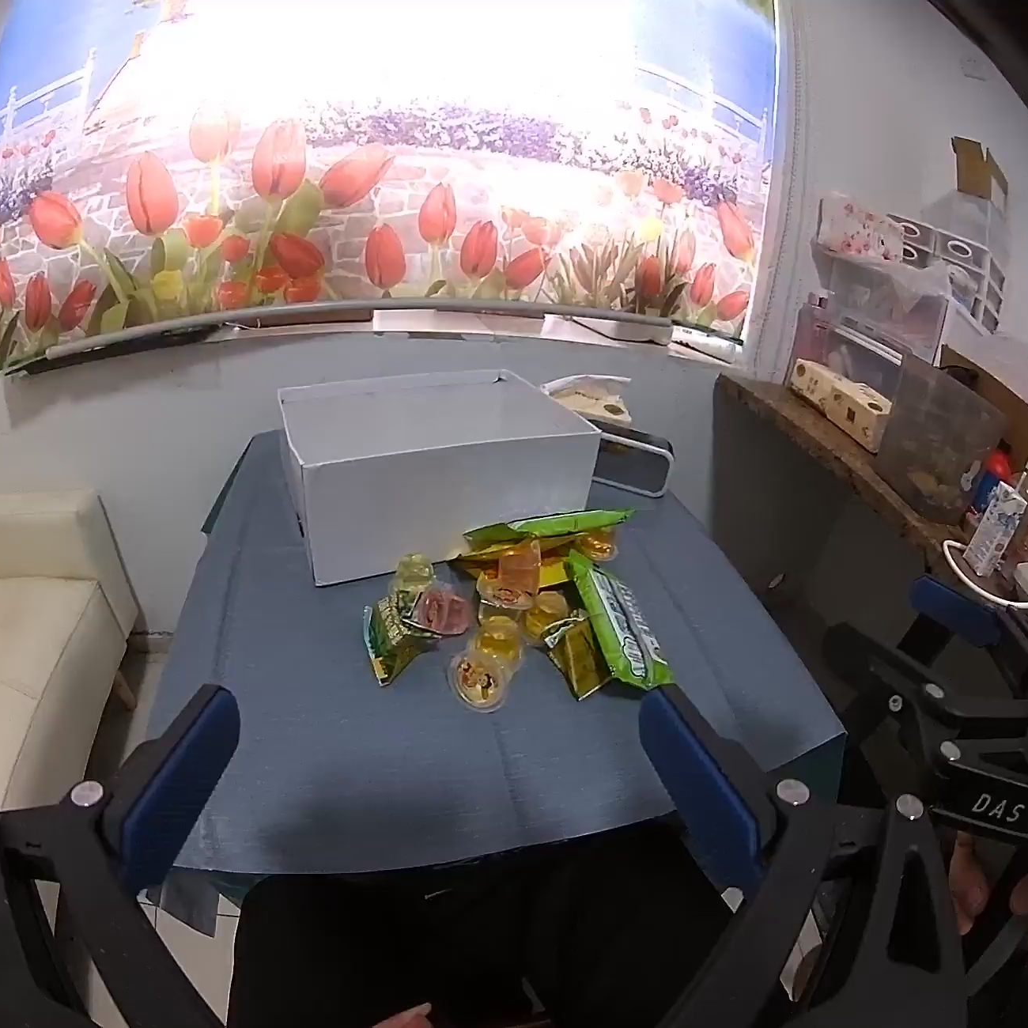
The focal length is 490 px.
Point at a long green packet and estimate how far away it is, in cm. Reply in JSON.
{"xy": [572, 523], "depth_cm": 41.6}
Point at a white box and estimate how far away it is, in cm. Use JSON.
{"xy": [396, 466], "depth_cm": 38.4}
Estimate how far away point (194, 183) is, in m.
0.474
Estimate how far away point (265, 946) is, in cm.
25.0
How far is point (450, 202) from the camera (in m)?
0.583
